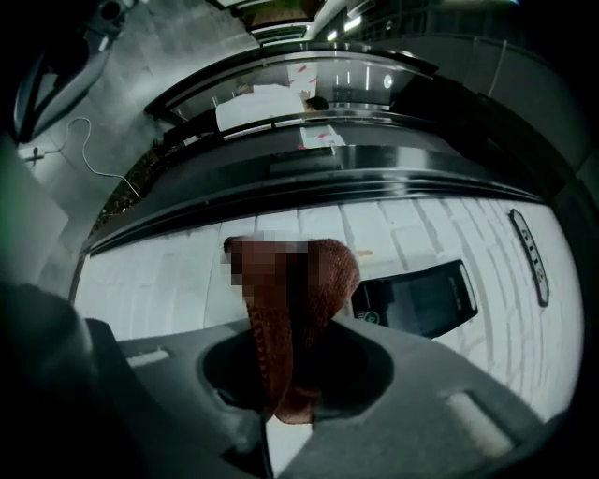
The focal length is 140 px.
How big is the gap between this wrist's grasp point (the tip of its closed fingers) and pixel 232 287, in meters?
0.09

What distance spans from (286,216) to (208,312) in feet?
0.54

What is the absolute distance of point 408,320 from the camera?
0.325 ft

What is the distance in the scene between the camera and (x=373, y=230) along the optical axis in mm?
176

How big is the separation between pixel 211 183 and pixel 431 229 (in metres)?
0.35

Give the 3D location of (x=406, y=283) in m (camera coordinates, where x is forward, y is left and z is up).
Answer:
(0.116, -0.104, -0.045)

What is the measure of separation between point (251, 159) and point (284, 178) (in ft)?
0.31

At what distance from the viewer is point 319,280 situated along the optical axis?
72mm

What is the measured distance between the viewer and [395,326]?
0.10 m

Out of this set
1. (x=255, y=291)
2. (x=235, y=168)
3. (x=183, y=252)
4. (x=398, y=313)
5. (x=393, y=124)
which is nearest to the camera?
(x=255, y=291)

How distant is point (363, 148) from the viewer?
0.668 feet

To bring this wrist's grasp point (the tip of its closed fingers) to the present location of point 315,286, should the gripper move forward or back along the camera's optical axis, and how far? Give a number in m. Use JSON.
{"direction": "back", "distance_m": 0.035}

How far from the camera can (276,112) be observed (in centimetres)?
84.2

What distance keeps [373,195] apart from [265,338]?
8.39 inches

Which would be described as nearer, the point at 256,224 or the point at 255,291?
the point at 255,291

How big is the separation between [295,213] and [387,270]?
142 mm

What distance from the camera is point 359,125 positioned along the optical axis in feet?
2.58

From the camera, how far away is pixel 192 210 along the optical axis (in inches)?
8.00

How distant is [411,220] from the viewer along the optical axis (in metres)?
0.18

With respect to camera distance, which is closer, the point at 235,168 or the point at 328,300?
the point at 328,300

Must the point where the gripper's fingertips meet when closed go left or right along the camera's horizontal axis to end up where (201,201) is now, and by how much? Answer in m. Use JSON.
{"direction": "left", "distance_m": 0.152}

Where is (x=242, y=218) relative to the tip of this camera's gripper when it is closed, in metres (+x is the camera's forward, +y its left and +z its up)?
(0.101, 0.082, 0.082)

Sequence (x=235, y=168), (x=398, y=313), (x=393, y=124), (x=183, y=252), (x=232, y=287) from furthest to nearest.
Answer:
(x=393, y=124) > (x=235, y=168) > (x=183, y=252) > (x=232, y=287) > (x=398, y=313)

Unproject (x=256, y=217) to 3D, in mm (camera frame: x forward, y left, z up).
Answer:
(206, 65, 30)

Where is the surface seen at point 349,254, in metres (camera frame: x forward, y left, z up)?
(0.080, -0.029, -0.010)

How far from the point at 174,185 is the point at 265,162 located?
213mm

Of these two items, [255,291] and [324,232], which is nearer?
[255,291]
